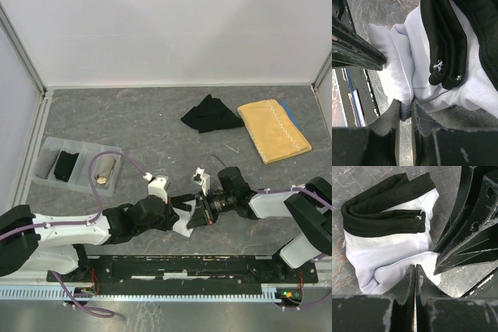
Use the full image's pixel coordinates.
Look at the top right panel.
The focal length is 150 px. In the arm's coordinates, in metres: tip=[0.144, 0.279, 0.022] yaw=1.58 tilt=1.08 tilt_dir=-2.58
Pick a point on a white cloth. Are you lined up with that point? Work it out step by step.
White cloth: at (406, 86)
Where the gripper would land, going straight down: (418, 98)
Gap right in the image ≈ 0.017 m (measured in the arm's xy plane; from this camera angle, the point appears left of the landing spot)
Gap up in the image ≈ 0.015 m
Image right, in the arm's axes = (cos(yaw), sin(yaw)) = (cos(1.58), sin(1.58)) = (-0.009, 1.000)
Image up, in the arm's axes = (-sin(yaw), cos(yaw)) = (-1.000, -0.009)
Move = gap right × image right + gap up × image up = 0.017 × (-0.009, 1.000) + 0.015 × (-1.000, -0.009) = (-0.015, 0.017) m
Target = tip + move = (0.144, 0.279) + (-0.015, 0.017) = (0.129, 0.296) m
Length of the move = √((-0.015)² + 0.017²) = 0.023 m
Lined up (within 0.02 m)? 0.023 ≥ 0.02, so no
